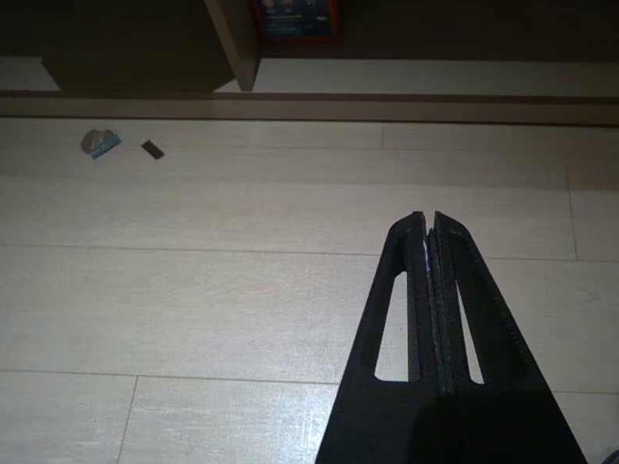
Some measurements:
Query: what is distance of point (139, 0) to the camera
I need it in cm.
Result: around 98.0 cm
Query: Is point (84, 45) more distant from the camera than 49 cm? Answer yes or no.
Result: yes
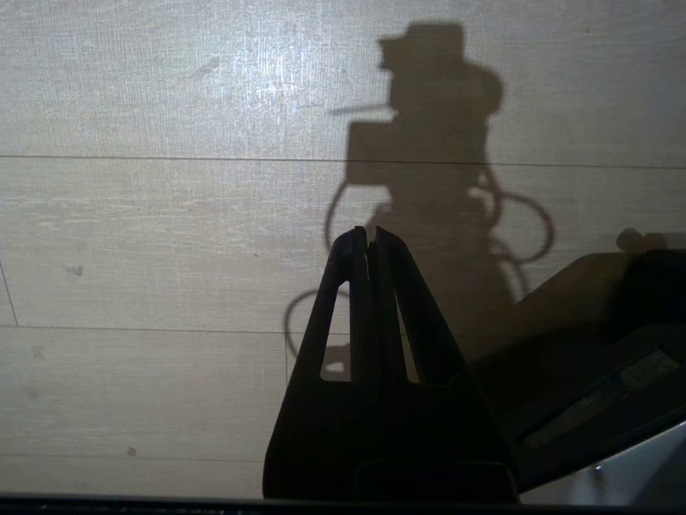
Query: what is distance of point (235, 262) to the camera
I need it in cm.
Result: around 49.6 cm
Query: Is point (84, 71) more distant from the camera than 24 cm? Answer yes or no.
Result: yes
